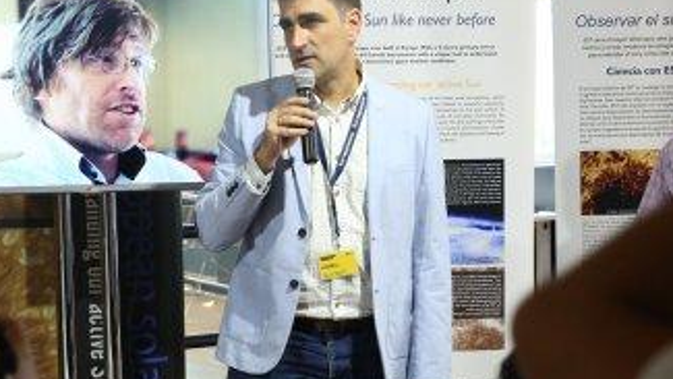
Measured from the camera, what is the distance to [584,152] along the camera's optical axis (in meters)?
5.03

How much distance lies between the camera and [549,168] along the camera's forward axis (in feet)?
23.2

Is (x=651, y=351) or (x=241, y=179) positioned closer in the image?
(x=651, y=351)

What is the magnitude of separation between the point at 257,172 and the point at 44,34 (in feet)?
2.56

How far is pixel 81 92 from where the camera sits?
4.22 m

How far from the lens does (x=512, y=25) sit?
4.79 meters

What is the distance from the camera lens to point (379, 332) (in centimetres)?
382

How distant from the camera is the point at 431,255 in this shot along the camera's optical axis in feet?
13.1

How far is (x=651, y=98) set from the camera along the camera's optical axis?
16.5 feet

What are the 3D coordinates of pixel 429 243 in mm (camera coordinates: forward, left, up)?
(3991, -235, -136)

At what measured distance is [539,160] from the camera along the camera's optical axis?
23.5ft

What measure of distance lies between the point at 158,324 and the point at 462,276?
3.02 feet

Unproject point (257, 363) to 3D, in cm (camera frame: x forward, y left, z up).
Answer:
(380, 19, -42)

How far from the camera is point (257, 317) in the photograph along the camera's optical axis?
3.82m

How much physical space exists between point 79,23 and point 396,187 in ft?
3.14

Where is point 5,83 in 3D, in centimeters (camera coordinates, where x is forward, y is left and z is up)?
(419, 87, 28)

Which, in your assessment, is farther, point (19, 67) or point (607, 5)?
point (607, 5)

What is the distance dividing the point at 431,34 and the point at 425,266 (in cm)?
102

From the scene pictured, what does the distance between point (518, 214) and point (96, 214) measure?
4.13 feet

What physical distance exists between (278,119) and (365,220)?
1.25 feet

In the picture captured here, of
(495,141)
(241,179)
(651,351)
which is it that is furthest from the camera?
(495,141)

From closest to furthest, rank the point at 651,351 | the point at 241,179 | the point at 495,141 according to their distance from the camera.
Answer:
the point at 651,351 → the point at 241,179 → the point at 495,141

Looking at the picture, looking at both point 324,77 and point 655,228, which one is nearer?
point 655,228
